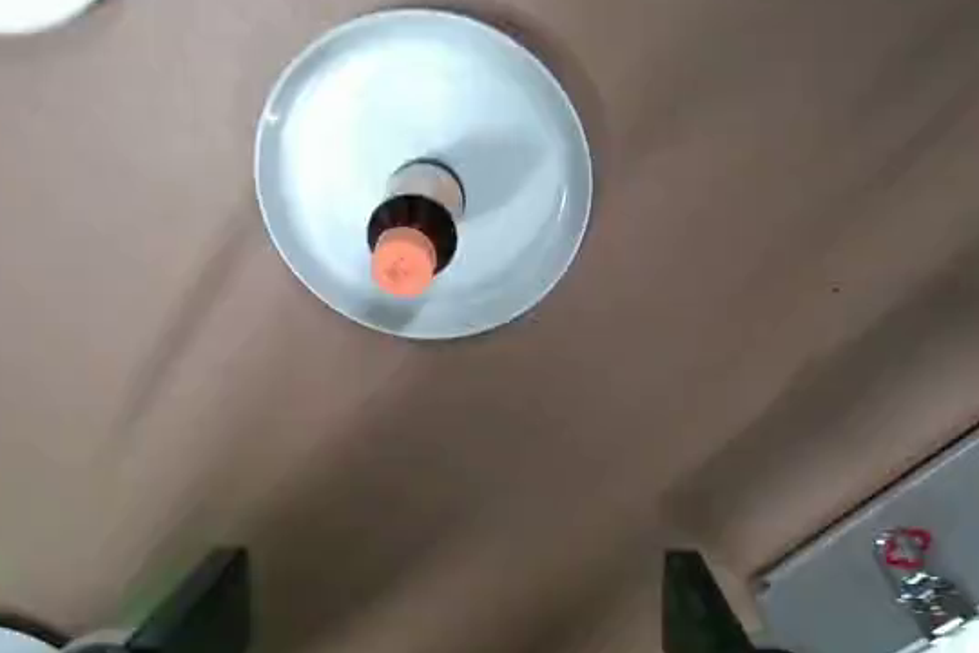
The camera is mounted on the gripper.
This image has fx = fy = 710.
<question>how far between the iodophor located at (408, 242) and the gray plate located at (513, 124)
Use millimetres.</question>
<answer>107 millimetres</answer>
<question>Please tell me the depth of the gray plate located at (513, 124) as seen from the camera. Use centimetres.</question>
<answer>37.6 centimetres</answer>
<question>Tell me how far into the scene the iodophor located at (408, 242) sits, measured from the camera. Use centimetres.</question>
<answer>31.3 centimetres</answer>
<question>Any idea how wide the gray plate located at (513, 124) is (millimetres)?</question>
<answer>183 millimetres</answer>
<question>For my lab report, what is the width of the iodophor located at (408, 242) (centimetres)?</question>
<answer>4.2 centimetres</answer>
